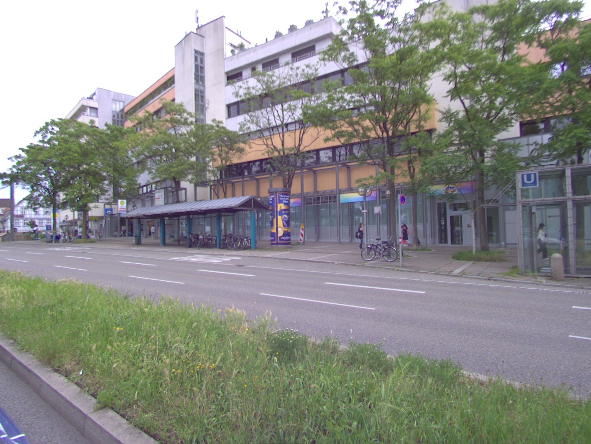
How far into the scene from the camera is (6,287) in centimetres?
649

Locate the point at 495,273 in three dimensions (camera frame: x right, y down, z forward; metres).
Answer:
(7.07, 1.76, 13.37)

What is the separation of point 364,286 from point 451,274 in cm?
439

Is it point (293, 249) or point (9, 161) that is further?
point (9, 161)

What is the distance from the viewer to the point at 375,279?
504 inches

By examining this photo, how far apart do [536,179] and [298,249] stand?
16.0 m

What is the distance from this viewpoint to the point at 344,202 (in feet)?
97.2

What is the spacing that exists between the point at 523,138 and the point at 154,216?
98.1ft

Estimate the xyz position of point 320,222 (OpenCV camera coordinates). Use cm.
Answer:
(225, 7, 3367)

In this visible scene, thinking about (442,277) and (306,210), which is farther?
(306,210)

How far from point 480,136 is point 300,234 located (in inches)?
801

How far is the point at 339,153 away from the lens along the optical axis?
37647 mm

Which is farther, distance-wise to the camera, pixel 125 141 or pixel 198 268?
pixel 125 141

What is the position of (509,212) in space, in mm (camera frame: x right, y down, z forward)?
(14437, -626, 25495)

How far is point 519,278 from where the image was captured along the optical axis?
1201 cm

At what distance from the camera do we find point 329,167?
33.0m

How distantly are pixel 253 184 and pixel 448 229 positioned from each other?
19093 millimetres

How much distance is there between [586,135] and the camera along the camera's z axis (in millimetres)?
13461

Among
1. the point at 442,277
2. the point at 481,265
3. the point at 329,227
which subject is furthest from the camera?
the point at 329,227

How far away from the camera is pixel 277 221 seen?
82.4 ft

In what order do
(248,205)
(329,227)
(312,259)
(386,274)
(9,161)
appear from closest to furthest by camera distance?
(386,274), (312,259), (248,205), (329,227), (9,161)

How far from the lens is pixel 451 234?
90.9 ft

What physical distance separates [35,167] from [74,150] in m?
4.07
